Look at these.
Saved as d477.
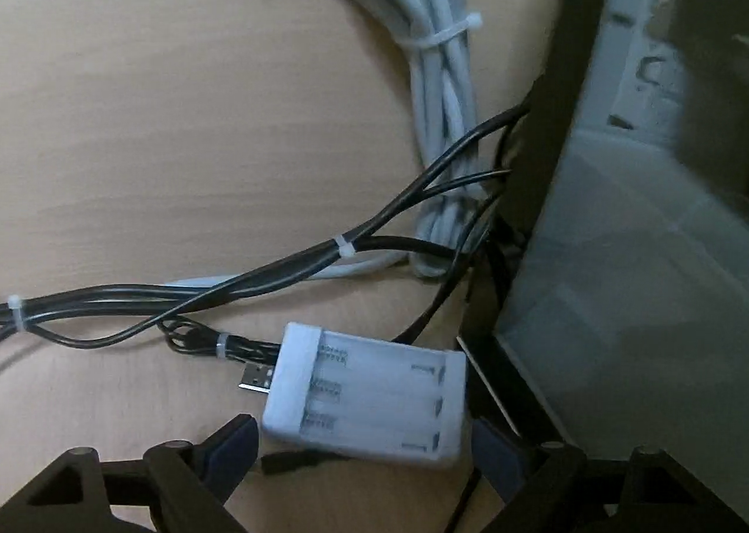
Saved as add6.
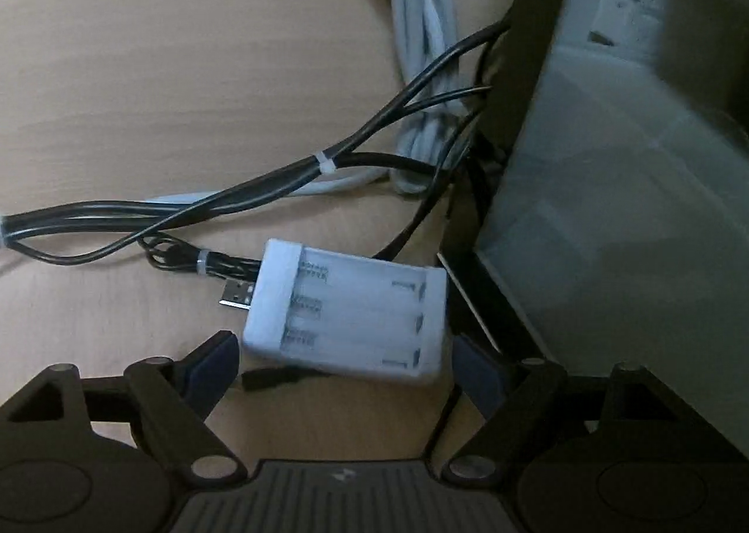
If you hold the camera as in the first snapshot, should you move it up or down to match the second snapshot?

Down.

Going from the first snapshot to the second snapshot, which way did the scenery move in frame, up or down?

Up.

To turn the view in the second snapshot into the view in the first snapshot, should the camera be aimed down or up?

Up.

